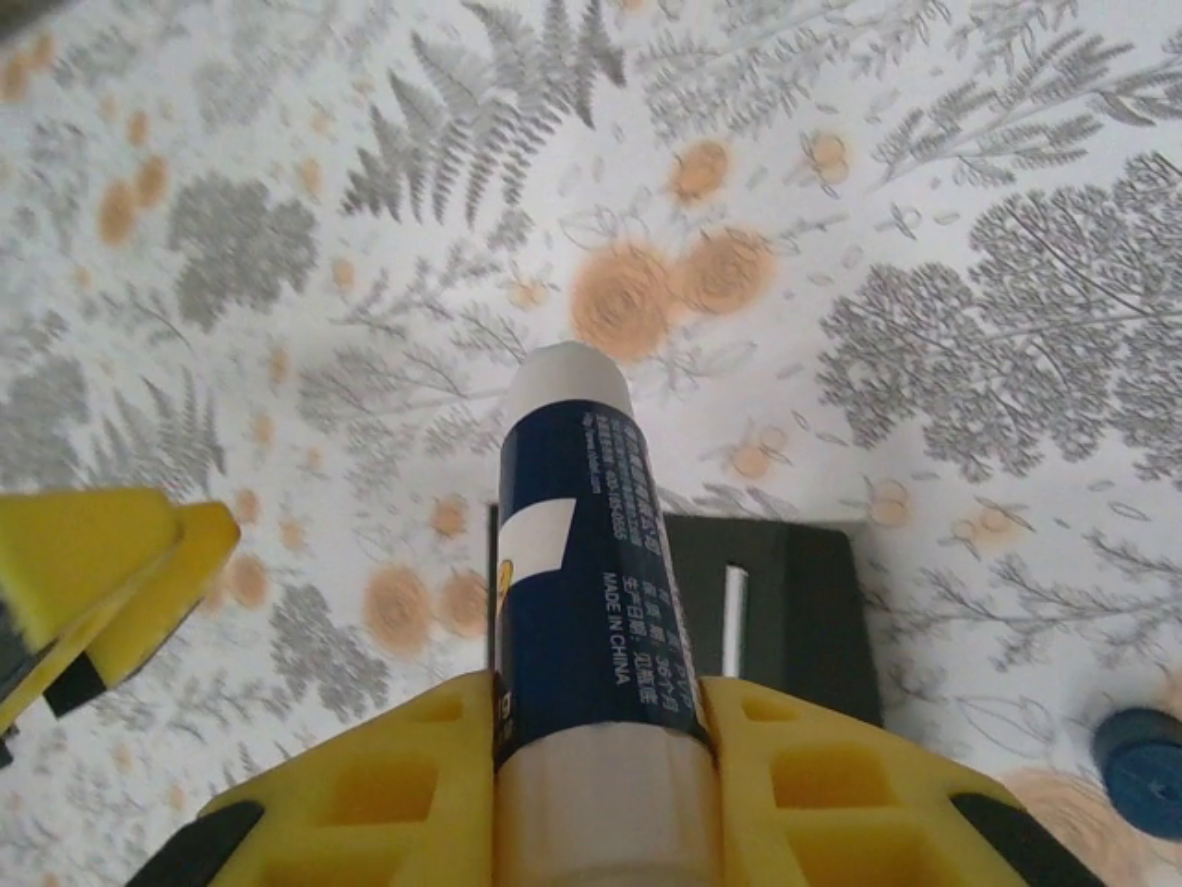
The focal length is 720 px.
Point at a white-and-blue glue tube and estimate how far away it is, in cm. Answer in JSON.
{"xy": [604, 765], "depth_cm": 6.9}
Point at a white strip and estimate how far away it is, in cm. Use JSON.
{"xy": [735, 577], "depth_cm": 25.1}
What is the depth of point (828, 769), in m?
0.071
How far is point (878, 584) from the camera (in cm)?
23.1
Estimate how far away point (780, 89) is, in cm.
24.8
